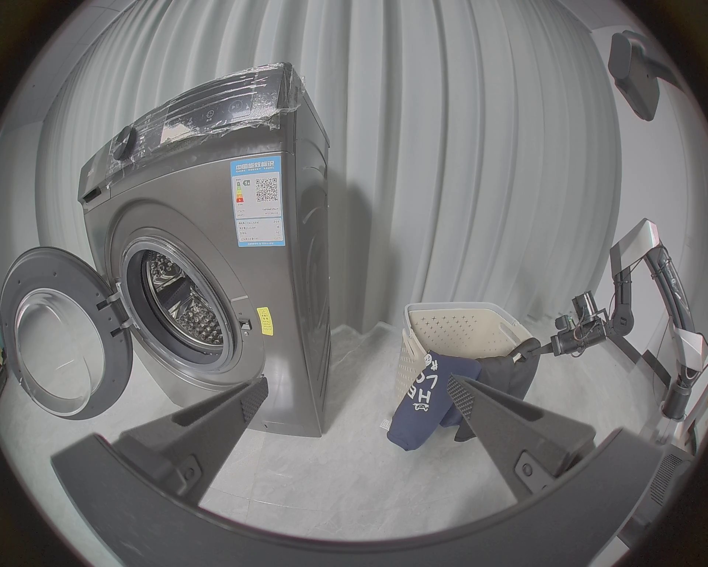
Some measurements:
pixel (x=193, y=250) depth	24.8 centimetres
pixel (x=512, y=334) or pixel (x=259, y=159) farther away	pixel (x=512, y=334)
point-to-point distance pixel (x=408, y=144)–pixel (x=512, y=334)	82.4 centimetres
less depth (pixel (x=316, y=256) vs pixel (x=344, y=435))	pixel (x=316, y=256)
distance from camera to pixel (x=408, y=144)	66.5 centimetres
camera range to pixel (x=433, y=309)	61.9 centimetres
